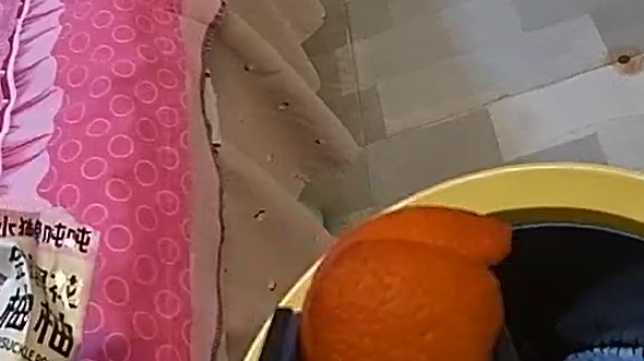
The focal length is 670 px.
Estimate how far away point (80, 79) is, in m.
0.378
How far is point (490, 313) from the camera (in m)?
0.109
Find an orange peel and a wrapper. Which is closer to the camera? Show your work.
Orange peel: at (398, 346), depth: about 10.4 cm
Wrapper: at (33, 291), depth: about 17.4 cm
Depths: 10.4 < 17.4
Closer: orange peel
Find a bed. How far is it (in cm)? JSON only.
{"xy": [0, 73], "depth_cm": 40.4}
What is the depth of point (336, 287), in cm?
11.2
